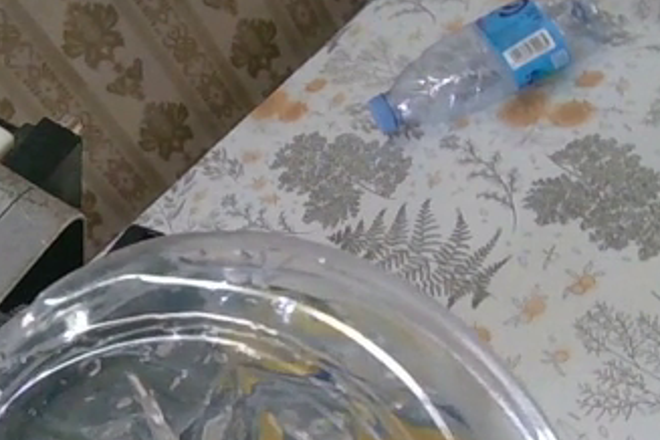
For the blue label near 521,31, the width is 49 millimeters.
